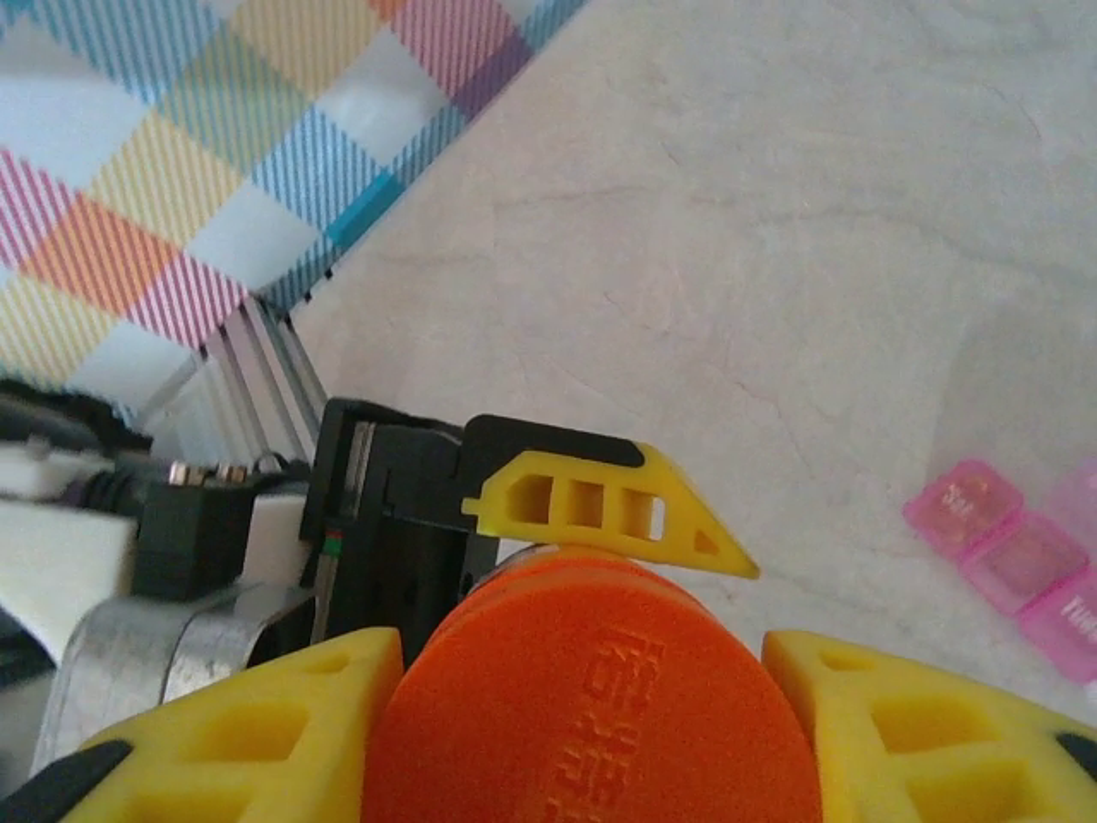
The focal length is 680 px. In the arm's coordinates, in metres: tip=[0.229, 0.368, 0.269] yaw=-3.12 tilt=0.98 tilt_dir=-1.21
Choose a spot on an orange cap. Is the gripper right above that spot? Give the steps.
Orange cap: at (592, 736)
Where the gripper would land: (551, 667)
Error right in the picture ≈ 0.013 m
Error up in the picture ≈ -0.008 m
Picture right, in the arm's axes = (cos(yaw), sin(yaw)) = (cos(-3.12), sin(-3.12)) = (-1.000, -0.022)
Picture up, in the arm's axes = (-sin(yaw), cos(yaw)) = (0.022, -1.000)
Move = error right × picture right + error up × picture up = 0.013 × (-1.000, -0.022) + (-0.008) × (0.022, -1.000) = (-0.013, 0.008) m
New position = tip + move = (0.229, 0.368) + (-0.013, 0.008) = (0.216, 0.376) m
Distance to move = √((-0.013)² + 0.008²) = 0.015 m
Lined up (within 0.02 m)? 0.015 < 0.02, so yes
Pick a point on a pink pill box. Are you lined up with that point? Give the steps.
Pink pill box: at (1020, 568)
Where the gripper would land: (551, 667)
Error right in the picture ≈ 0.091 m
Error up in the picture ≈ 0.048 m
Picture right, in the arm's axes = (cos(yaw), sin(yaw)) = (cos(-3.12), sin(-3.12)) = (-1.000, -0.022)
Picture up, in the arm's axes = (-sin(yaw), cos(yaw)) = (0.022, -1.000)
Move = error right × picture right + error up × picture up = 0.091 × (-1.000, -0.022) + 0.048 × (0.022, -1.000) = (-0.090, -0.050) m
New position = tip + move = (0.229, 0.368) + (-0.090, -0.050) = (0.139, 0.318) m
Distance to move = √((-0.090)² + (-0.050)²) = 0.103 m
Lined up (within 0.02 m)? 0.103 ≥ 0.02, so no
